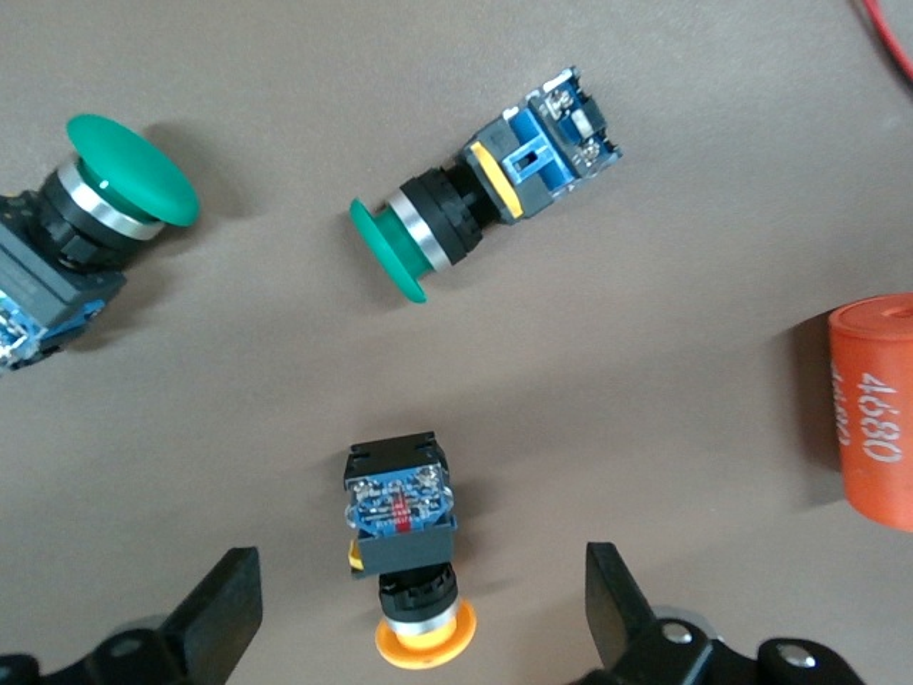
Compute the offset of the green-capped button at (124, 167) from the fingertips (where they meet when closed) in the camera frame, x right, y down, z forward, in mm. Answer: (-82, -112, -13)
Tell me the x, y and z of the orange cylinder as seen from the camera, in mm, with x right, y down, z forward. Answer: (146, -7, 196)
